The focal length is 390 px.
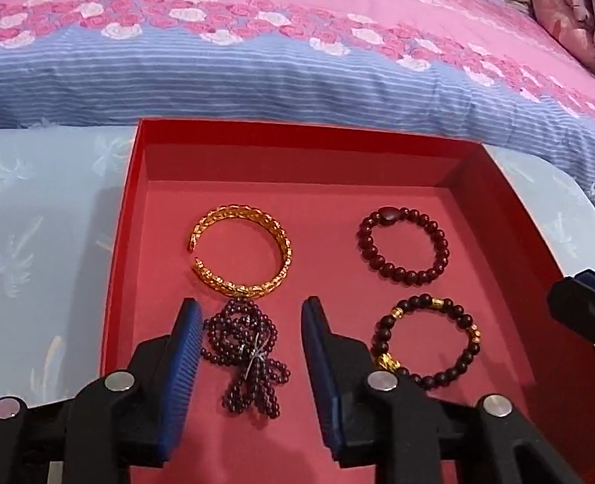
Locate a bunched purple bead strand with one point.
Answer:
[247, 359]

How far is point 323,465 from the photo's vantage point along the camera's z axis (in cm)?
15.6

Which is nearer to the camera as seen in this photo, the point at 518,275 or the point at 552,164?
the point at 518,275

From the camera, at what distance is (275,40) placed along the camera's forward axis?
0.323m

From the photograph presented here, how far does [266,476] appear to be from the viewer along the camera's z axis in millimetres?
149

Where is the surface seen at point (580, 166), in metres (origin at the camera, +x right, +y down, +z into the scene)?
(0.395, -0.091, 0.426)

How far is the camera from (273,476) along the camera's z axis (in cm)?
14.9

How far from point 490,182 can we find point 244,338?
0.654 feet

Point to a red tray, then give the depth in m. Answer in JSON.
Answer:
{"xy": [490, 169], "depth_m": 0.253}

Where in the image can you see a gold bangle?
(242, 259)

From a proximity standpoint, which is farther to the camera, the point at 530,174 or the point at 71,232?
the point at 530,174

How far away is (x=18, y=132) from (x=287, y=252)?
23.0 centimetres

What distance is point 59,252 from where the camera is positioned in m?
0.190

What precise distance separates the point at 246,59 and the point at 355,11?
230 millimetres

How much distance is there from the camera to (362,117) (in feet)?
1.134

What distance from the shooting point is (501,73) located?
0.440 metres

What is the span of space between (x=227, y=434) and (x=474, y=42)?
23.28 inches

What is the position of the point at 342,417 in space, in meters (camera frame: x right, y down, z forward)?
(0.010, 0.037, 0.076)

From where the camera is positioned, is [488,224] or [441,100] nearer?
[488,224]

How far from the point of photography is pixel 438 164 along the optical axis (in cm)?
27.2

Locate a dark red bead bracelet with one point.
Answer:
(405, 246)
